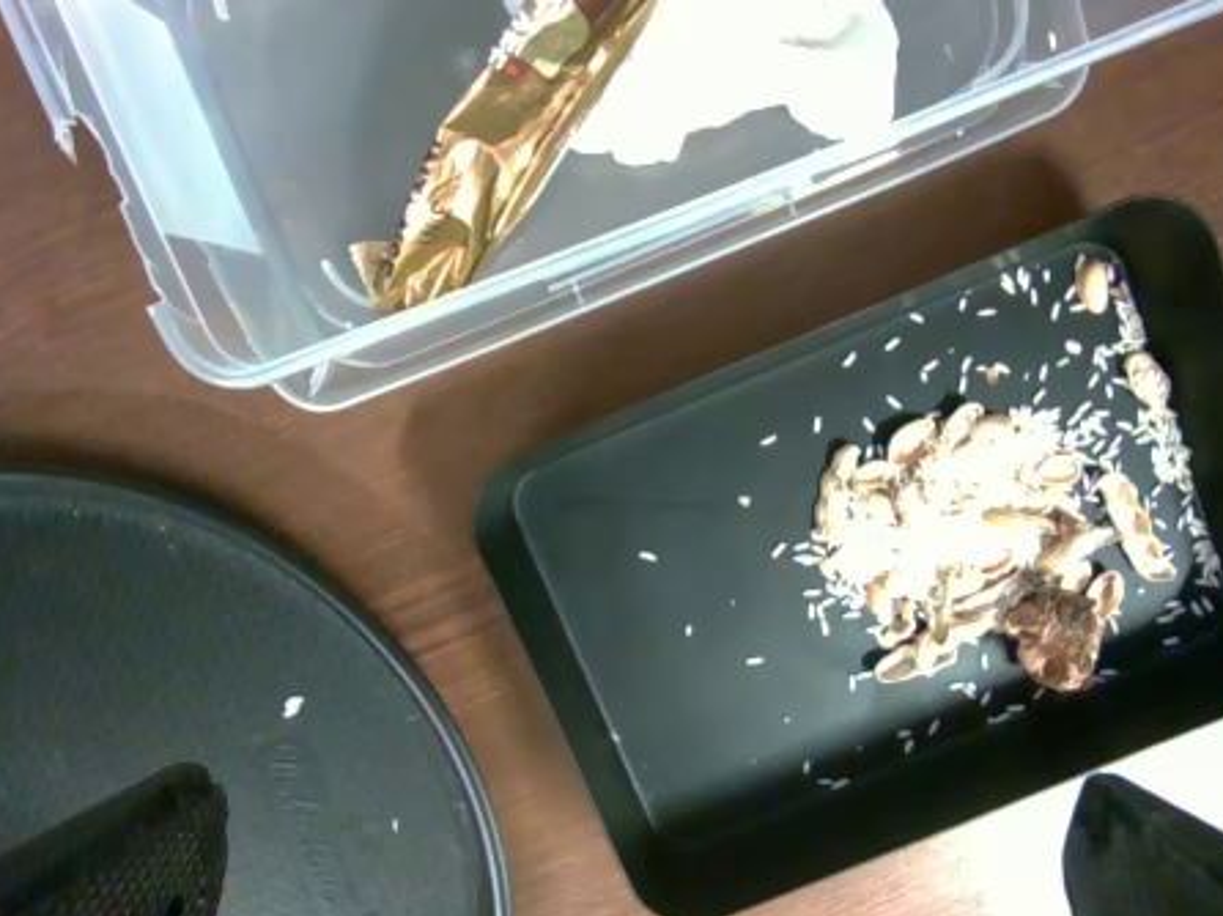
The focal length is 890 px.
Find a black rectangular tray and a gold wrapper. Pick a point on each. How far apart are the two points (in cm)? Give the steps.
Black rectangular tray: pixel (722, 739), depth ≈ 35.6 cm
Gold wrapper: pixel (527, 100), depth ≈ 28.0 cm
Gap across the image ≈ 23.3 cm
Depth gap = 35.6 - 28.0 = 7.6 cm
Straight-line distance = √(gap across the image² + depth gap²) = √(23.3² + 7.6²) = 24.5 cm
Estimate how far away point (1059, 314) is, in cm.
33.5
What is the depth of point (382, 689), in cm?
34.9
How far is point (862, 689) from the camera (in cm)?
35.3
